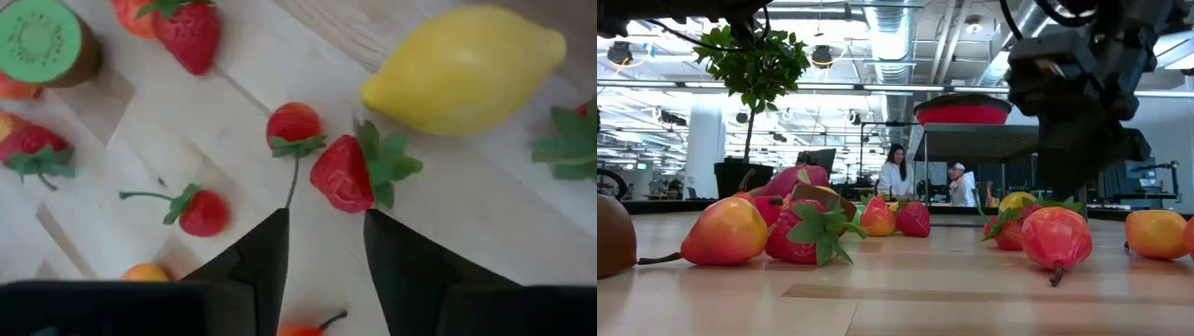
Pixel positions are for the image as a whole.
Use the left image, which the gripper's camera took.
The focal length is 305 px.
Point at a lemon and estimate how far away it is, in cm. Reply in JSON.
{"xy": [466, 65], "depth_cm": 9.6}
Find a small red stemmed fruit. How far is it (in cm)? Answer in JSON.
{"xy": [294, 123], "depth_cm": 13.6}
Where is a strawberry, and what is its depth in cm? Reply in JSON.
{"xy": [350, 174], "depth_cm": 11.6}
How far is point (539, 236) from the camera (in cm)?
12.1
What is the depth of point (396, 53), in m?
0.114
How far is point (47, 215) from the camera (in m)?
0.221
